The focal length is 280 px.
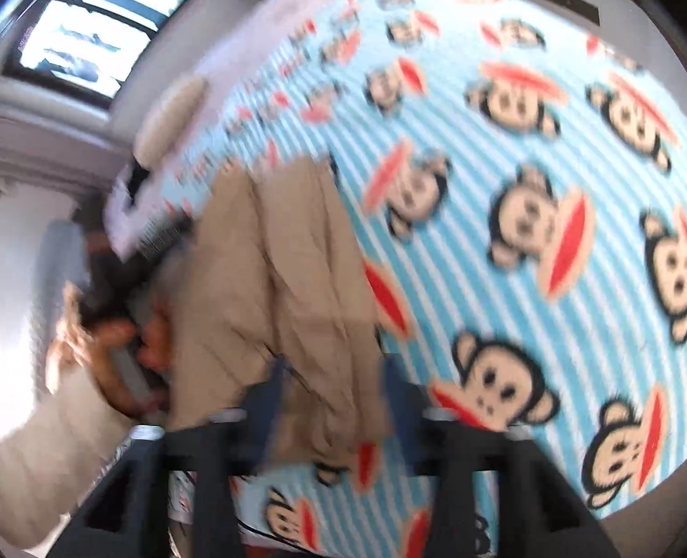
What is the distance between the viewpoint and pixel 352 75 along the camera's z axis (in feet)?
0.924

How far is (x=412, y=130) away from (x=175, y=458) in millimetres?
267

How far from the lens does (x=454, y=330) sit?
0.550ft

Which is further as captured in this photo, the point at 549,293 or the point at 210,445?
the point at 549,293

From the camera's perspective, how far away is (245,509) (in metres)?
0.218

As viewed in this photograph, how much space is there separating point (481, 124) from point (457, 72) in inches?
2.85

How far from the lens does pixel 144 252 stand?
16.9 cm

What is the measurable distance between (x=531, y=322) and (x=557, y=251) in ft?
0.155

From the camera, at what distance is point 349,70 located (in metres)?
0.286

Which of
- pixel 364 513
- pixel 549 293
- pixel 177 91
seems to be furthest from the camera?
pixel 177 91

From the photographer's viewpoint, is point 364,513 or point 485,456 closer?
point 485,456

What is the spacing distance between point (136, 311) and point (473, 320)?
243mm

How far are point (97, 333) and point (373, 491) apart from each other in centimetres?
23.1

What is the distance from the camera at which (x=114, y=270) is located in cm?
15.3

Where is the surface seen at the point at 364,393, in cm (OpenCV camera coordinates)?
(1.4, 7.5, 17.3)

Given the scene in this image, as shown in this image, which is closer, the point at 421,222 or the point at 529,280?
the point at 529,280

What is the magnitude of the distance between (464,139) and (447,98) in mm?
51

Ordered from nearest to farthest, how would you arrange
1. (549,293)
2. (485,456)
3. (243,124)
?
(485,456) < (549,293) < (243,124)

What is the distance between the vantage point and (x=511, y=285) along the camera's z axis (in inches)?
5.93

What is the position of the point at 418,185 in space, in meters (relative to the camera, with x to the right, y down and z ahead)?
(0.059, -0.074, 0.206)

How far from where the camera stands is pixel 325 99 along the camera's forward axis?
30.5 centimetres

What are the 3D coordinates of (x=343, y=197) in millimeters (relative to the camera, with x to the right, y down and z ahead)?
(0, -76, 254)

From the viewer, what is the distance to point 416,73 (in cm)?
22.1
